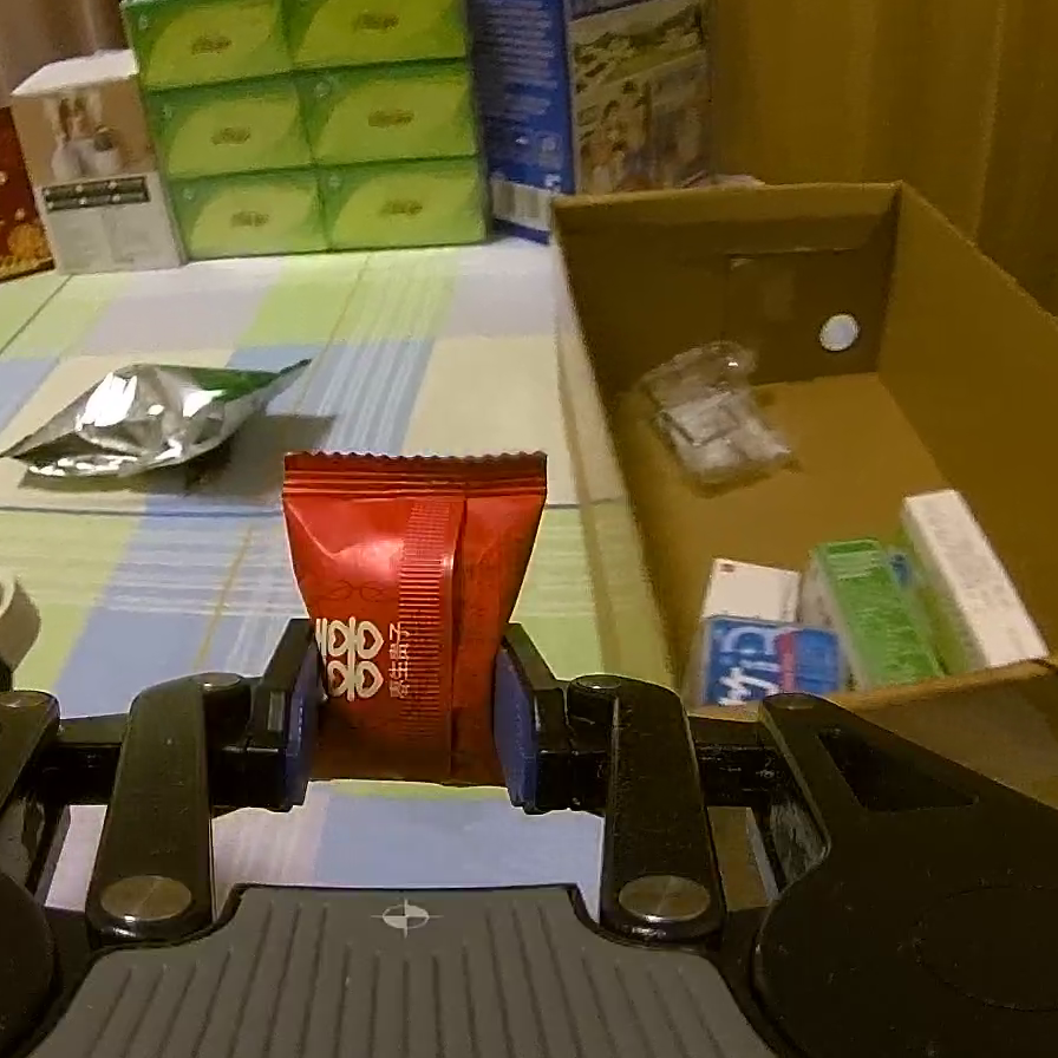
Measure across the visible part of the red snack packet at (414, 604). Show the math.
Actual size ≈ 5.3 cm
Edge pixels: (414, 458), (414, 779)
Size in the image = 779 - 458 = 321 px
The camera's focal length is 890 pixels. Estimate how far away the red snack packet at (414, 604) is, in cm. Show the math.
Distance from the camera = focal length × actual size / size in the image = 890 × 5.3 / 321 = 14.7 cm
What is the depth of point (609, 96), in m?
0.65
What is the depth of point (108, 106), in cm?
68.0
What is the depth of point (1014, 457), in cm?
35.1
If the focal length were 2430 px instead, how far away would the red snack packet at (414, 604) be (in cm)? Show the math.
Distance from the camera = focal length × actual size / size in the image = 2430 × 5.3 / 321 = 40.1 cm
